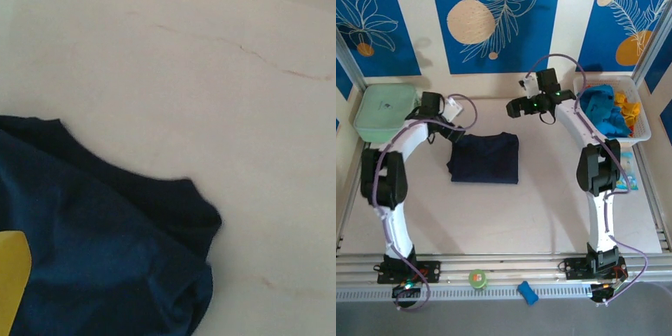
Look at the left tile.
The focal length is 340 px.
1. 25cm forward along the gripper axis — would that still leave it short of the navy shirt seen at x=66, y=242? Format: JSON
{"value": false}
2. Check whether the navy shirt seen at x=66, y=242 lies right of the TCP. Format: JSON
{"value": false}
